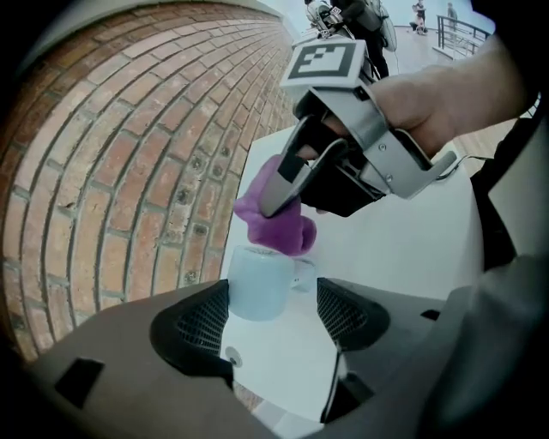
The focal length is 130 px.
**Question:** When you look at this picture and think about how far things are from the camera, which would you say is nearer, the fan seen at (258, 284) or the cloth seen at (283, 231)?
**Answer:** Between the fan seen at (258, 284) and the cloth seen at (283, 231), the lens is nearest to the fan.

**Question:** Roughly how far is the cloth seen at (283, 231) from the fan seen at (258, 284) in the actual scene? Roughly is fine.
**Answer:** Taking depth into account, the cloth seen at (283, 231) and the fan seen at (258, 284) are 7 cm apart.

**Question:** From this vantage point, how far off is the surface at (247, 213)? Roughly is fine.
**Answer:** The distance from the camera to the surface at (247, 213) is 16 cm.

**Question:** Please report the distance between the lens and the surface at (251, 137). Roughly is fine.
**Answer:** The surface at (251, 137) lies at roughly 47 cm from the camera.

